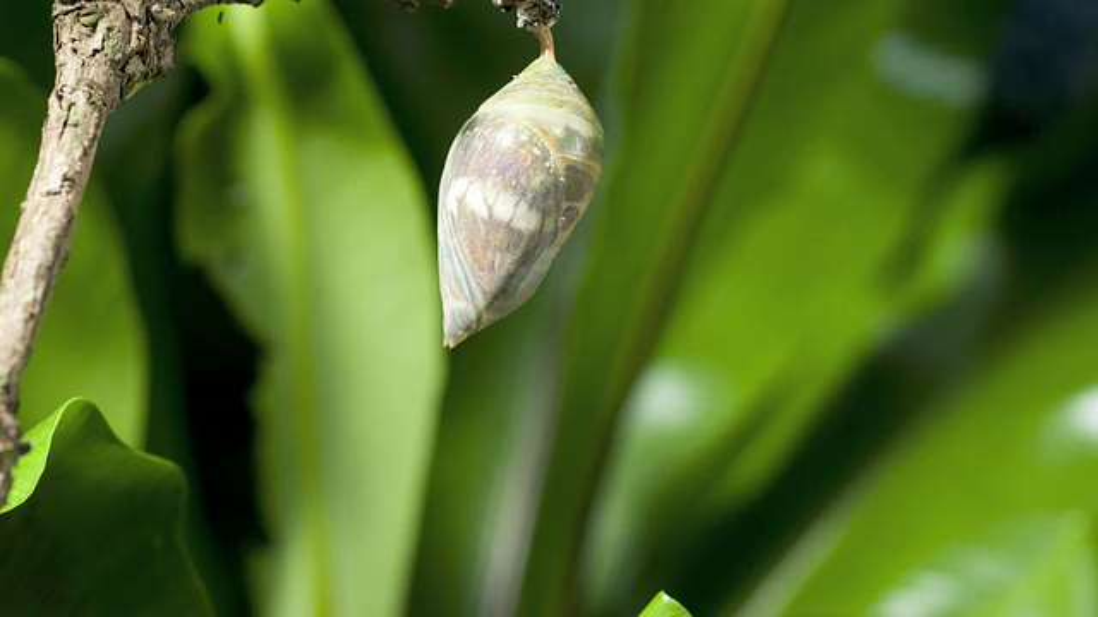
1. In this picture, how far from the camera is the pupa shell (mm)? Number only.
181
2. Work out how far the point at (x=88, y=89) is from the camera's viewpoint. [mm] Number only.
159
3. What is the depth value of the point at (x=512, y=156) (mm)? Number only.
181
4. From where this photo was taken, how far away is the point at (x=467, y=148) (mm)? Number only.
185
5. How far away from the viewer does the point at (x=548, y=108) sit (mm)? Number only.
185
